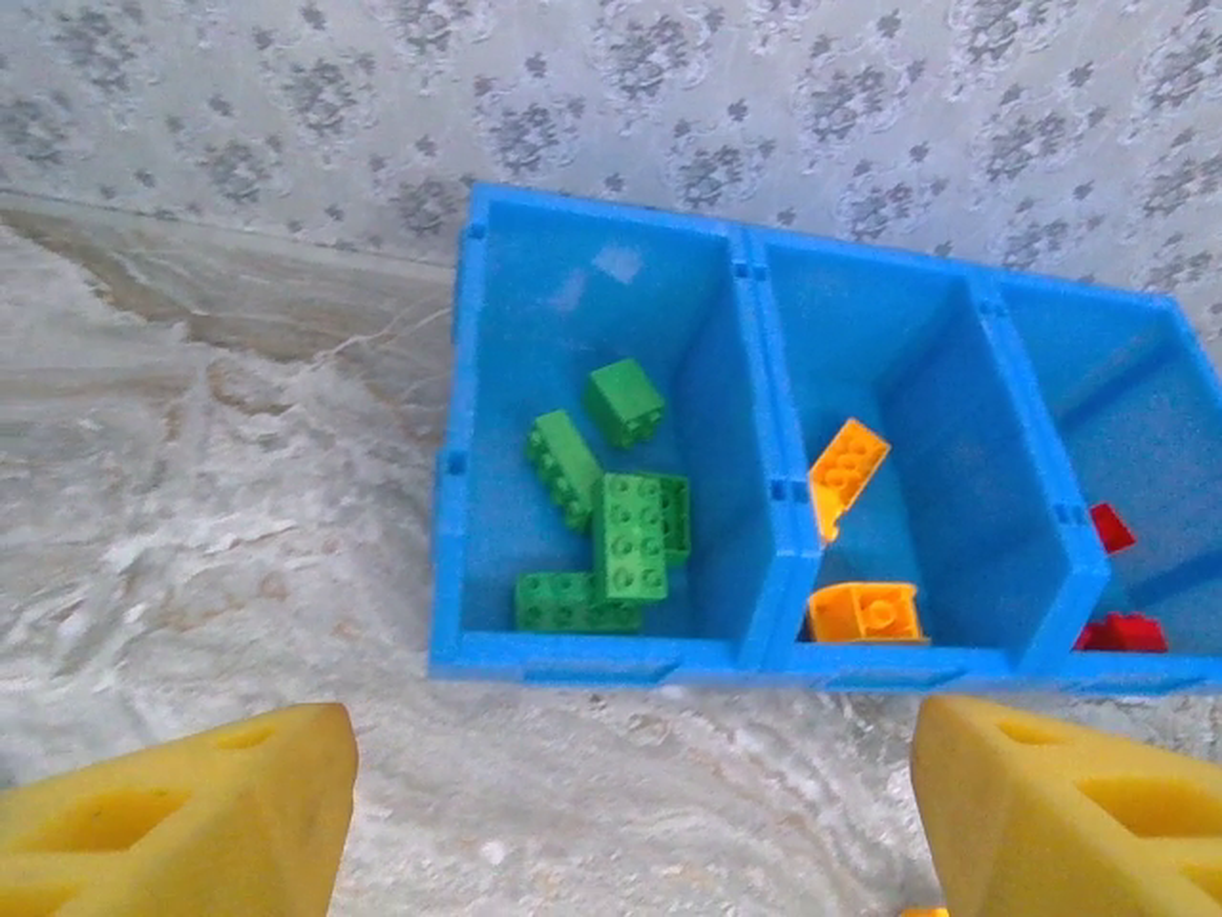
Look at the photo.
[request] Teleop here, how wide is the eight-stud green brick at <558, 449> so I can set the jaws? Use a full sentence.
[reply] The true width of the eight-stud green brick at <558, 449> is 1.2 in.
[request] How far is the eight-stud green brick at <558, 449> from me, looking through this camera? Use a full sentence.
[reply] Along the camera's viewing axis, the eight-stud green brick at <558, 449> is 16.2 in out.
